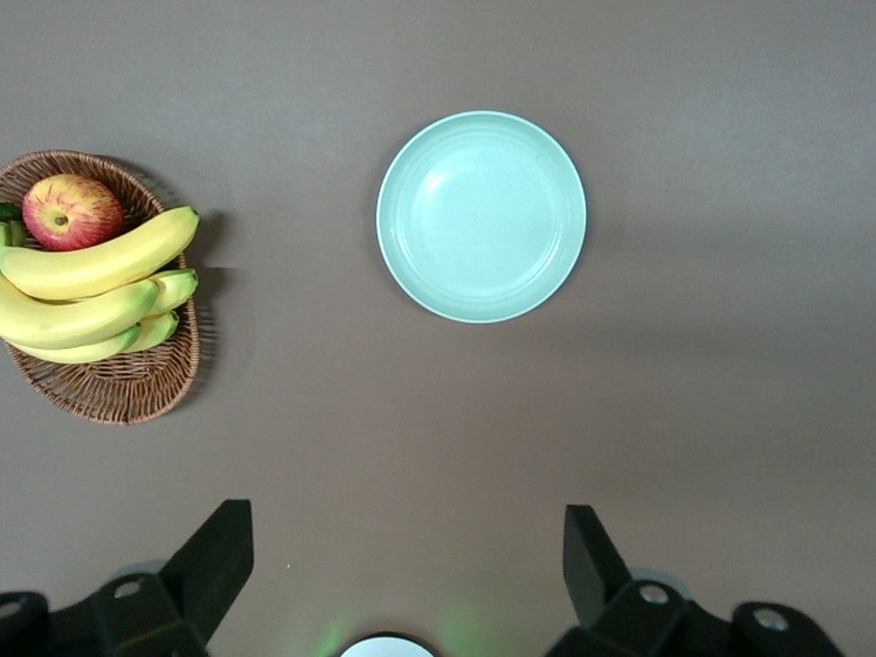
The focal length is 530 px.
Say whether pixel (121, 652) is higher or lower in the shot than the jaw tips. lower
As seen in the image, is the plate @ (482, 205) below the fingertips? no
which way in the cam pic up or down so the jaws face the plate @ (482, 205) up
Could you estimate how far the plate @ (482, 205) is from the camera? roughly 0.521 meters
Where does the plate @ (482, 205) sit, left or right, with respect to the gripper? right
